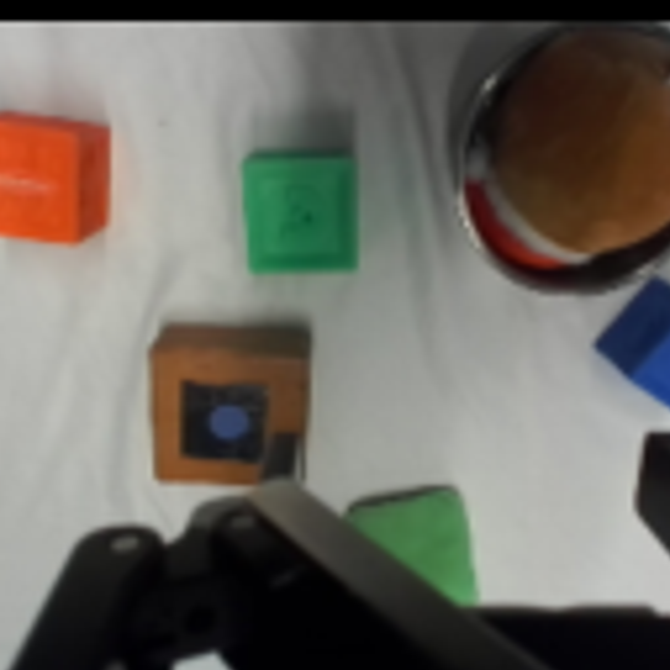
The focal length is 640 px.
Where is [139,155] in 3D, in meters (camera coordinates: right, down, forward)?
(-0.109, -0.100, 0.362)

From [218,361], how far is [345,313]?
0.08m

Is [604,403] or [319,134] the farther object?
[604,403]

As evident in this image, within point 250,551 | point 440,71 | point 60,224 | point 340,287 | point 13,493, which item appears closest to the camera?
point 250,551

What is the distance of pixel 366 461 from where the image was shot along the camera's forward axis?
0.42 meters

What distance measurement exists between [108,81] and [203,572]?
1.041 feet

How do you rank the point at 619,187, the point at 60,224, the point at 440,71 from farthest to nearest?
the point at 440,71, the point at 60,224, the point at 619,187

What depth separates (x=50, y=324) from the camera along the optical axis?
15.43 inches

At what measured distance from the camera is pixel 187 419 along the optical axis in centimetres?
37.5

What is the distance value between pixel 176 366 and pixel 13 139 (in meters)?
0.14

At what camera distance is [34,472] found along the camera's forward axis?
42.4cm

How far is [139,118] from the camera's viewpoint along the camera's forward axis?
355 millimetres

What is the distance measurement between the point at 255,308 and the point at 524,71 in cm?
19.5

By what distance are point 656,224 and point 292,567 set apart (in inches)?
11.15

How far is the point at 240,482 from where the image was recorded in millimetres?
388

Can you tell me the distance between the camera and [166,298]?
0.39m

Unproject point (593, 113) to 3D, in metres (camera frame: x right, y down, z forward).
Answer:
(0.109, -0.093, 0.271)

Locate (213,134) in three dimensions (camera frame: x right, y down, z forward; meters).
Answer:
(-0.067, -0.111, 0.359)

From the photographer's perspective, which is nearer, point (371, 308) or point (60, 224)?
point (60, 224)

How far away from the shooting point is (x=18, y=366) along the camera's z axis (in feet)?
1.31

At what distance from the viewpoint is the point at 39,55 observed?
13.57 inches

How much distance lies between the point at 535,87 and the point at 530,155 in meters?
0.03

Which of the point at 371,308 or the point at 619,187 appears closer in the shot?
the point at 619,187
